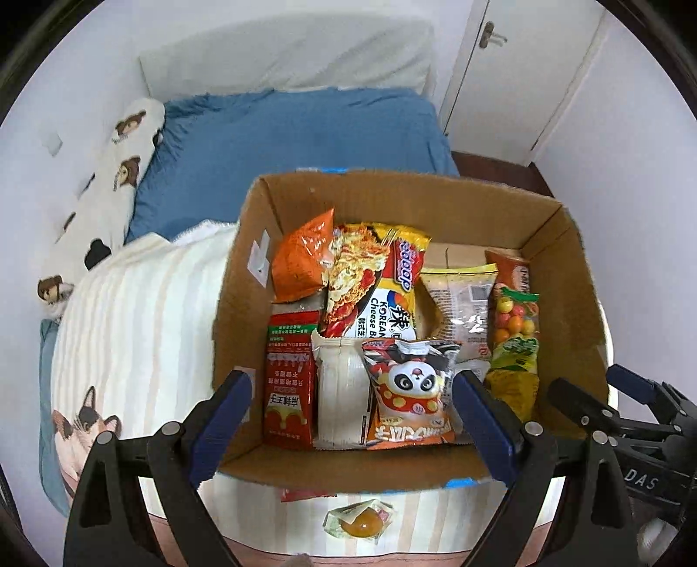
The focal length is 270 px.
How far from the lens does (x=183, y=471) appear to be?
0.166 feet

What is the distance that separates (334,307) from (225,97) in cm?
145.1

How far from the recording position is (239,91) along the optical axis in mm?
1091

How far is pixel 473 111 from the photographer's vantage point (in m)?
1.21

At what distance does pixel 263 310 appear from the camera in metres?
0.25

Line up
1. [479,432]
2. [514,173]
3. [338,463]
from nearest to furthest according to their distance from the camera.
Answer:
1. [479,432]
2. [338,463]
3. [514,173]

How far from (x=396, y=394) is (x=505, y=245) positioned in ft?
0.79

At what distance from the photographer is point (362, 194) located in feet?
0.79

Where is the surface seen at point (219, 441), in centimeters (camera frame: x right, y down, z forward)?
(-4.5, 5.2, 7.5)

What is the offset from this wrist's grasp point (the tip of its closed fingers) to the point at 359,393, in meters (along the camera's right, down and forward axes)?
(0.009, 0.046, 0.078)

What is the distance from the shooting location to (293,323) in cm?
25.4

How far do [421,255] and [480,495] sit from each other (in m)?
0.29

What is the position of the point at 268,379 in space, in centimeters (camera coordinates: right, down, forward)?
(-7.8, 8.3, 24.2)

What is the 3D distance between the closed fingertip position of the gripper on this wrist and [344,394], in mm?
92

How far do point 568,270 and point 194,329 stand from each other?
1.411 ft

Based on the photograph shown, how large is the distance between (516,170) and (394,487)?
2163mm

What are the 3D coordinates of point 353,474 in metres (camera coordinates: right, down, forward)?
(0.004, 0.129, 0.160)

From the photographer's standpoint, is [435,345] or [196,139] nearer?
[435,345]

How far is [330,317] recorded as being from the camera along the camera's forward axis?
0.24 m

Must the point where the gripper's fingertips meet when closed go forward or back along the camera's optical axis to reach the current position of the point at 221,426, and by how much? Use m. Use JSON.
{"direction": "back", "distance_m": 0.052}

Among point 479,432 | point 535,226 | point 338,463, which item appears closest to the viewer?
point 479,432

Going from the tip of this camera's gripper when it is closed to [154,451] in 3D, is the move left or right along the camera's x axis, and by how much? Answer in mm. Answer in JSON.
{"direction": "left", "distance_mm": 57}

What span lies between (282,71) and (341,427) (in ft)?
5.25

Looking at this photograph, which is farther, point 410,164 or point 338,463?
point 410,164

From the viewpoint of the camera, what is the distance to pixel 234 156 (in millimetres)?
834

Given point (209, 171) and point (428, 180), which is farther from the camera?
point (209, 171)

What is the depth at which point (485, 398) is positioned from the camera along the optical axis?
8.4cm
